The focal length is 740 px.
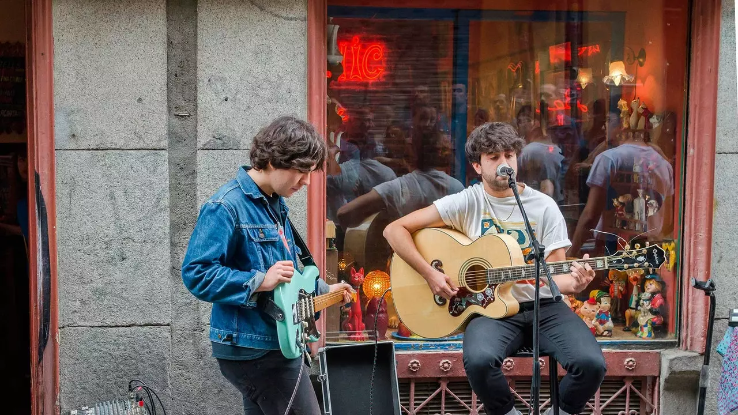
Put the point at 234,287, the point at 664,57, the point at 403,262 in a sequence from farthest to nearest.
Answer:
the point at 664,57 → the point at 403,262 → the point at 234,287

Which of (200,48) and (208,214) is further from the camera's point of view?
(200,48)

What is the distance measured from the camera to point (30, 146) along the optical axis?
4410 mm

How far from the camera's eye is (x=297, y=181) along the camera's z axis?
3137 millimetres

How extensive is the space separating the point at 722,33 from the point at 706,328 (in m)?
1.88

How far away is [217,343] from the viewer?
305cm

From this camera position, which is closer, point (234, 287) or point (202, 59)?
point (234, 287)

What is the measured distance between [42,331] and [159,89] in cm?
160

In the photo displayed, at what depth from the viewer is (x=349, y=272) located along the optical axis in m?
4.95

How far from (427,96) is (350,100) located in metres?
0.53

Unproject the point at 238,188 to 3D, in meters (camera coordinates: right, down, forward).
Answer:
(-0.55, -0.08, 3.11)

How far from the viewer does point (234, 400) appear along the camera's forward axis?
14.9ft

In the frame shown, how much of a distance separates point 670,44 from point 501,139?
1786 millimetres

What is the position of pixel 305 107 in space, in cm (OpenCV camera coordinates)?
(-38, -61, 449)

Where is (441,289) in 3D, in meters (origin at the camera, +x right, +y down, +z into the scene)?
(0.39, 0.44, 3.97)

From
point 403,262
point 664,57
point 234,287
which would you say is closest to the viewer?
point 234,287

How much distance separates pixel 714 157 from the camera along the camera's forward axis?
4664 millimetres

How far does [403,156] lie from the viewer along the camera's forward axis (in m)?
5.01

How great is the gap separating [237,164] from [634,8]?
287 centimetres

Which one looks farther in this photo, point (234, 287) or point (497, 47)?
point (497, 47)

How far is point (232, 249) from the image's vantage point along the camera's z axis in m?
3.02

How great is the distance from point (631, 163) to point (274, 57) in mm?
2521

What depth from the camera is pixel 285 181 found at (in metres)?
3.12
